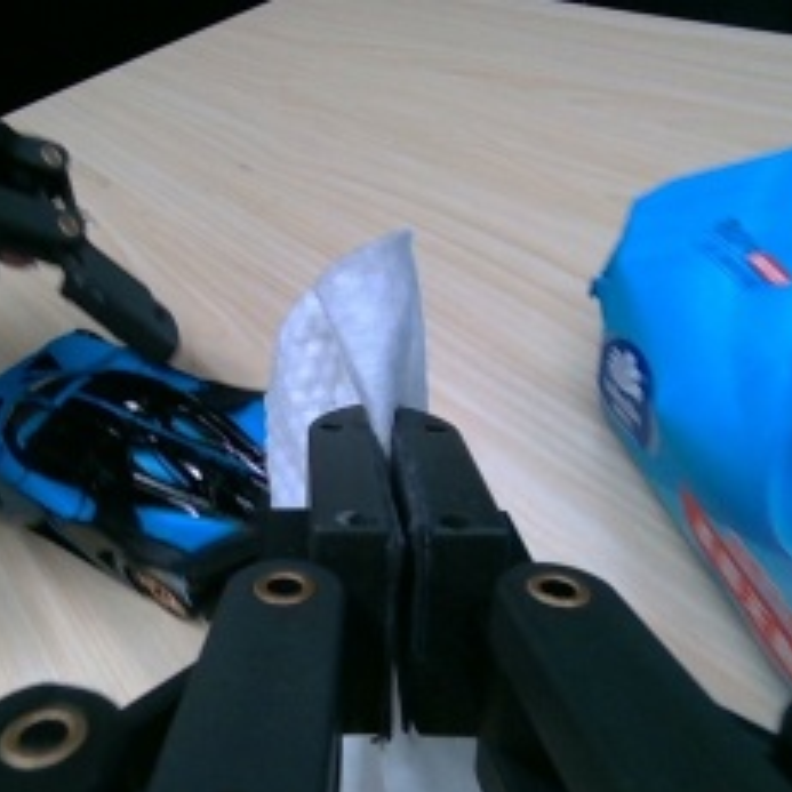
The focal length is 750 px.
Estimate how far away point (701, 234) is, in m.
0.187
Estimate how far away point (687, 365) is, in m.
0.171
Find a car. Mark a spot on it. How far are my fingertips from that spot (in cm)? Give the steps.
Where the fingertips would meet: at (359, 454), depth ≈ 11.2 cm
Car: at (128, 440), depth ≈ 21.2 cm
Forward = object depth - fingertip depth = 21.2 - 11.2 = 10.0 cm
Right of the fingertips ≈ -5.8 cm
Down from the fingertips ≈ 0.2 cm
Total distance = sqrt(forward^2 + right^2 + down^2) = sqrt(10.0^2 + (-5.8)^2 + 0.2^2) = 11.6 cm
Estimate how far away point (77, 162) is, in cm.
43.8
